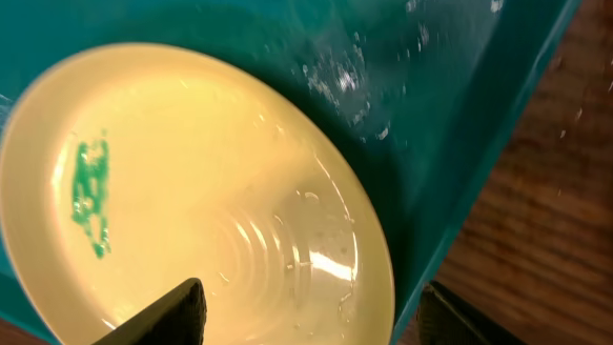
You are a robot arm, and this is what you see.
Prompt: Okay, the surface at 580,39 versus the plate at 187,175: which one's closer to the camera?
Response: The surface at 580,39

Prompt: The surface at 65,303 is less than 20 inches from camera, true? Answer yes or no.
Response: Yes

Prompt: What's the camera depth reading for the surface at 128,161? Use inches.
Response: Approx. 6.5 inches

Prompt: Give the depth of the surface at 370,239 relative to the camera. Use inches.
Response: Approx. 5.3 inches

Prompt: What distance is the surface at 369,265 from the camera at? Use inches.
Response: Approx. 5.5 inches

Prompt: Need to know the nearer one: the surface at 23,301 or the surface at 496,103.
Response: The surface at 496,103

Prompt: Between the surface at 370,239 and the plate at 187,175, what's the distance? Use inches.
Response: Approx. 3.4 inches

